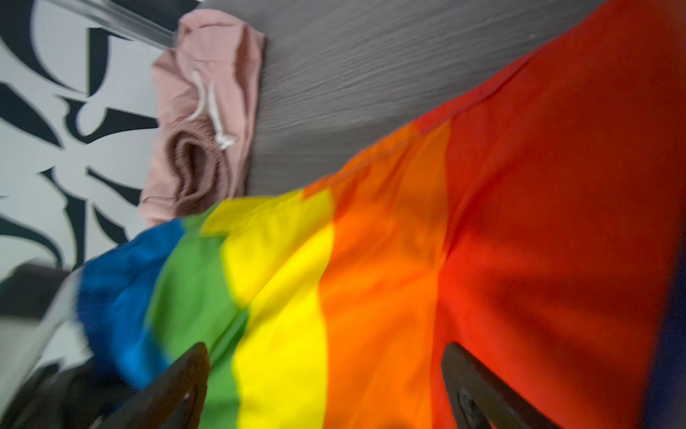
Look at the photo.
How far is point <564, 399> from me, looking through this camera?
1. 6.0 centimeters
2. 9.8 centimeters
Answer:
2
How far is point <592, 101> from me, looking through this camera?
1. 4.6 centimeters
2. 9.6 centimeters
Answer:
2
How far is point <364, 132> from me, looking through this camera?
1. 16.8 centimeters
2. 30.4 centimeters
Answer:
1
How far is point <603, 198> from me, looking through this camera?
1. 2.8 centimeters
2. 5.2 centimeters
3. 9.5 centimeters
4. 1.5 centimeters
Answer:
3
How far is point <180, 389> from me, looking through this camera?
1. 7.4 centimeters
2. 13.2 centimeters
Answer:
1
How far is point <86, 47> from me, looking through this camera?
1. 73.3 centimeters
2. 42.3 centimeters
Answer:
2
